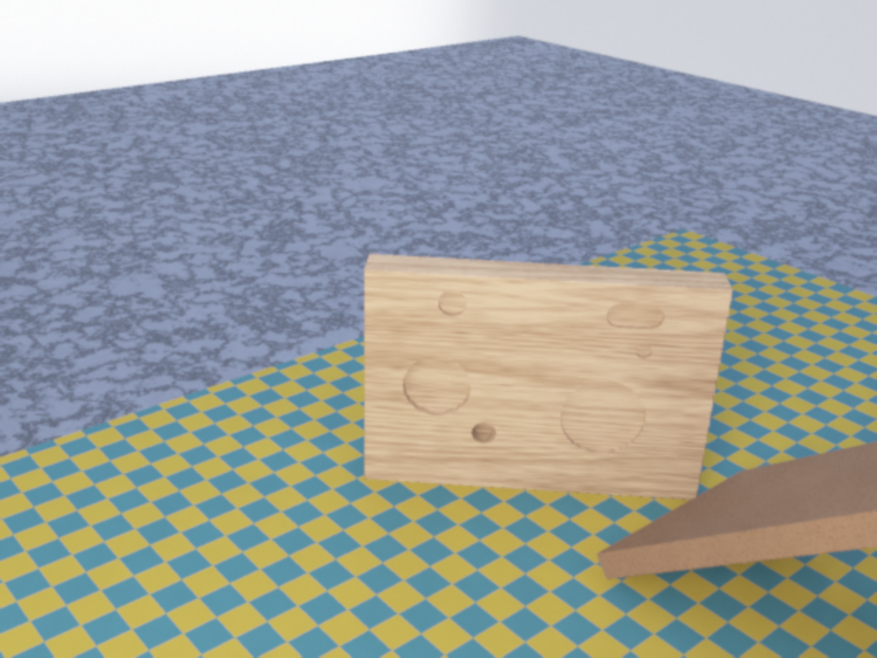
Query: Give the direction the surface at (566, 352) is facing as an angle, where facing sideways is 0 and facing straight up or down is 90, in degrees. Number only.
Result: 0
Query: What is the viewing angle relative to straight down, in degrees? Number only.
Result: 64
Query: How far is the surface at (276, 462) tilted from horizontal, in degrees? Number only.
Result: 0
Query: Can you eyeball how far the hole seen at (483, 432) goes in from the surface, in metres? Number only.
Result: 0.01
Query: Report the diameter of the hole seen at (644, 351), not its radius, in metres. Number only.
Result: 0.01
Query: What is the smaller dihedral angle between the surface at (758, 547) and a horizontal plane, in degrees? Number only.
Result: 90
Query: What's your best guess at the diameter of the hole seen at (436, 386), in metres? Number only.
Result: 0.04
